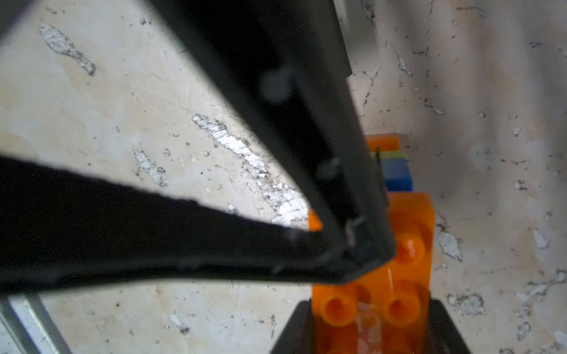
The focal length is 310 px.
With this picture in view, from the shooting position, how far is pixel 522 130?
0.403 ft

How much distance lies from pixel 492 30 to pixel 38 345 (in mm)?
290

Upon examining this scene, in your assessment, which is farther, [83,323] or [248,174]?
[83,323]

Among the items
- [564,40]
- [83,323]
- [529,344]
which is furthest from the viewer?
[83,323]

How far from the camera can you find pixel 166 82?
0.521 ft

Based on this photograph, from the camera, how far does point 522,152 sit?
0.126 metres

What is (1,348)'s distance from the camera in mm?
234

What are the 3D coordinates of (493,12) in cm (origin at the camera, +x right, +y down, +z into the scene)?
(9.0, -6.6, 11.2)

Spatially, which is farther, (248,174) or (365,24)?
(248,174)

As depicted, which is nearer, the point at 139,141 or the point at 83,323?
the point at 139,141

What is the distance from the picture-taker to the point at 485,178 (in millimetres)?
134

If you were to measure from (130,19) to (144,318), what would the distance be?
148mm

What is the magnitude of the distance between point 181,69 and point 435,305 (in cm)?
14.0

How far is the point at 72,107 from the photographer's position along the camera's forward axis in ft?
0.574

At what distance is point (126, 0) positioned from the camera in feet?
0.497

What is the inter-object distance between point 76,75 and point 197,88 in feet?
0.188

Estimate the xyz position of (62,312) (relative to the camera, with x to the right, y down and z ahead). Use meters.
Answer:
(-0.117, 0.068, 0.217)

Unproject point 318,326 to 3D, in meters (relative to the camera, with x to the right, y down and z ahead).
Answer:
(0.010, 0.037, 0.088)

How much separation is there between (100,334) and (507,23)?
263 millimetres

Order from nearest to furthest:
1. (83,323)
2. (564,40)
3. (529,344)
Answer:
1. (564,40)
2. (529,344)
3. (83,323)

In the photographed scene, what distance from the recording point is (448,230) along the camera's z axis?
5.76 inches

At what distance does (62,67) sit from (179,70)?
0.055 m

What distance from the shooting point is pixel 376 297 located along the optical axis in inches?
3.13
